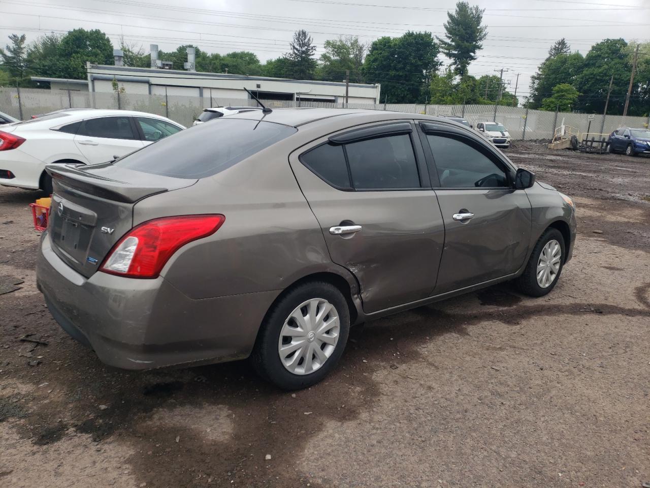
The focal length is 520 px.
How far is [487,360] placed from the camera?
12.3 feet

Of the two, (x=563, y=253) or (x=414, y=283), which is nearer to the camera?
(x=414, y=283)

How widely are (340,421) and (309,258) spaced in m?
0.94

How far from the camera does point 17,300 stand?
445cm

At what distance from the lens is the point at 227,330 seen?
2777mm

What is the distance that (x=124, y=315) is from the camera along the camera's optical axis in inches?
99.5

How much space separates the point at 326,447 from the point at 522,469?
986mm

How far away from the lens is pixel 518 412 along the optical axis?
10.1ft

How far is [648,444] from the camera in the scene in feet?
9.26

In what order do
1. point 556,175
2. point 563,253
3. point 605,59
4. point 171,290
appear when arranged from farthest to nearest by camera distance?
point 605,59
point 556,175
point 563,253
point 171,290

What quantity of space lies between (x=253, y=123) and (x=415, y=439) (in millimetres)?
2293

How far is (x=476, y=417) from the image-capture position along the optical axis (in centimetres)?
301

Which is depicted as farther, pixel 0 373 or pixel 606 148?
pixel 606 148

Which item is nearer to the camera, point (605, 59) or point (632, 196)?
point (632, 196)

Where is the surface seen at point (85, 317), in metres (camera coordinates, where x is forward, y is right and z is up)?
(2.68, -1.24, -0.38)

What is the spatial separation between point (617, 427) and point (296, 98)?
50114mm

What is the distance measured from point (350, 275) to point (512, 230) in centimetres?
185

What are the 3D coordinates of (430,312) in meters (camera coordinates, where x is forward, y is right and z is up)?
(4.65, 0.95, -0.62)

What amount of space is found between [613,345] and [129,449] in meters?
3.59

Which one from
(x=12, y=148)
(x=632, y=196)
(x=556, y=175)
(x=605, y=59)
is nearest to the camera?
(x=12, y=148)

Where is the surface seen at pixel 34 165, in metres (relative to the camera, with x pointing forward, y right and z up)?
(7.73, -4.34, 1.17)

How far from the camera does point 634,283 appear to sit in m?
5.68

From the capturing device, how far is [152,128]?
28.6 feet
